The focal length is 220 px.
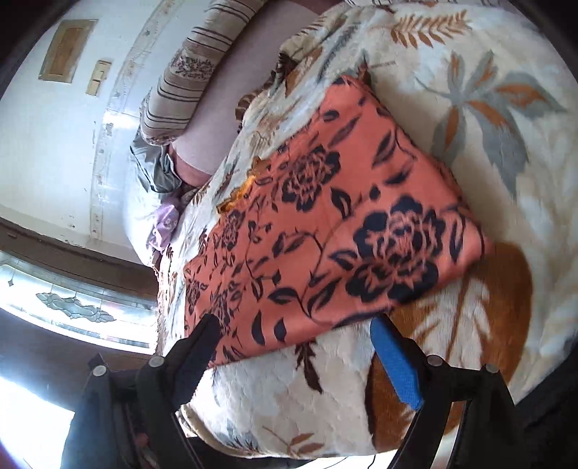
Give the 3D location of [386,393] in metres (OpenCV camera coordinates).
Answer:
(0.061, 0.091, 0.114)

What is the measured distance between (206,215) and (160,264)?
47.5cm

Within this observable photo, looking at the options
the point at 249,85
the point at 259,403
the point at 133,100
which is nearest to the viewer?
the point at 259,403

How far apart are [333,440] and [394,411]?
60mm

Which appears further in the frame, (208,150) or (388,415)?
(208,150)

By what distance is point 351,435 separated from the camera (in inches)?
4.64

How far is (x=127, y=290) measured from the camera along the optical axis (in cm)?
97.4

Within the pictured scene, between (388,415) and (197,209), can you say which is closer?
(388,415)

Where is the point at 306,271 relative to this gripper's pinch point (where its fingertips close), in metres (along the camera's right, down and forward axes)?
(0.009, -0.023, 0.039)

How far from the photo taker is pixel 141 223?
0.804 metres

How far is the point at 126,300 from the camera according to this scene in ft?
3.113

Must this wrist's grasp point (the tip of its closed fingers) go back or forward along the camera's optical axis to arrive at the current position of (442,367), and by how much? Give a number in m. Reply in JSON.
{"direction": "back", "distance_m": 0.066}

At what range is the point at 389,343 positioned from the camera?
8.5cm

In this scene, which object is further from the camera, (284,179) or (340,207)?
(284,179)

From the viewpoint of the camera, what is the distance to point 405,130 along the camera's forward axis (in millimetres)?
152

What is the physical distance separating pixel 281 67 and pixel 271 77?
0.130ft

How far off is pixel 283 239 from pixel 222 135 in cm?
51.1

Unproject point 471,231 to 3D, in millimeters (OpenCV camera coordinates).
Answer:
(86, -11, 81)

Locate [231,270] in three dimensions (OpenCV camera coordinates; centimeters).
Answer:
(-8.1, 2.2, 28.8)

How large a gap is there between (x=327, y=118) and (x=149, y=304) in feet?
4.186

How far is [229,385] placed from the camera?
0.844ft

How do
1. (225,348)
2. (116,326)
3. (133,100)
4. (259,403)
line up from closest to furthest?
(259,403) → (225,348) → (133,100) → (116,326)

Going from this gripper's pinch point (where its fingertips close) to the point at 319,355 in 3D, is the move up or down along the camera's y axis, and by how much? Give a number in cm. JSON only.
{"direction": "down", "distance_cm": 4.5}

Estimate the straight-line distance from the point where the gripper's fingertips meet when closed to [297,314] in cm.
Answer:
3.4

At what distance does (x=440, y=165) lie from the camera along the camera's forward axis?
11.2cm

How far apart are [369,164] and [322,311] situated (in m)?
0.108

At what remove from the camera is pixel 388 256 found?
0.401ft
